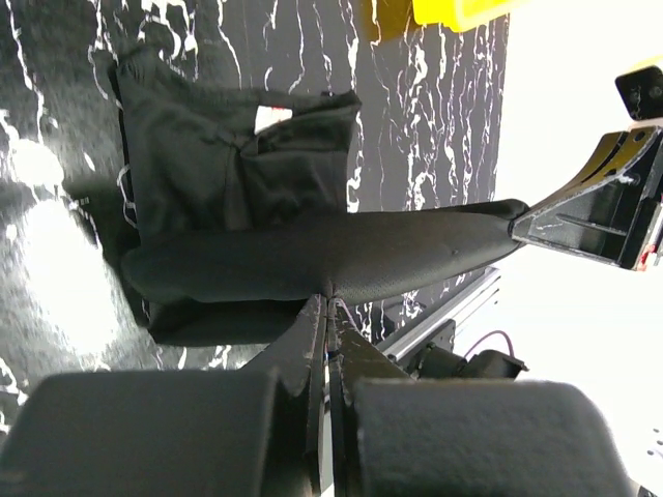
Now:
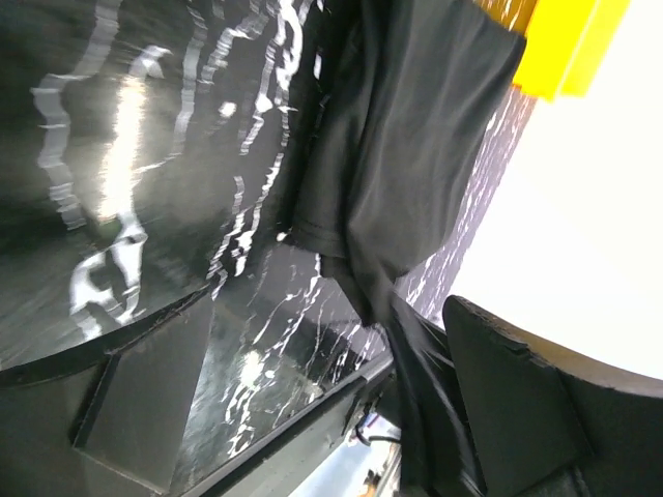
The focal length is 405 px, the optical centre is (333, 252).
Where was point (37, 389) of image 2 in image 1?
on the gripper
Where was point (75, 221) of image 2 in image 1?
out of view
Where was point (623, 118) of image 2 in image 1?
out of view
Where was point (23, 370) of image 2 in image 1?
on the gripper
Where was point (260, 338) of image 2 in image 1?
[184, 363]
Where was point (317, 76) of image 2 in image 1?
[95, 167]
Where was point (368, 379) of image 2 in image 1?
[394, 356]
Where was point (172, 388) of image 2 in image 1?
on the gripper
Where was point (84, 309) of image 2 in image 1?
out of view
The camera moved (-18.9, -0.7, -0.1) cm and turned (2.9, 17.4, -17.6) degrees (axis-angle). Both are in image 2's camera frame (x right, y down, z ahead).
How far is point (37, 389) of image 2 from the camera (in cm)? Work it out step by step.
In image 1: it moves with the camera, so can't triangulate
Depth by eye ≈ 6.2 cm
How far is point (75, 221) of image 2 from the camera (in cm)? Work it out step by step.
In image 1: out of view, so can't triangulate
Depth by eye ≈ 13.5 cm
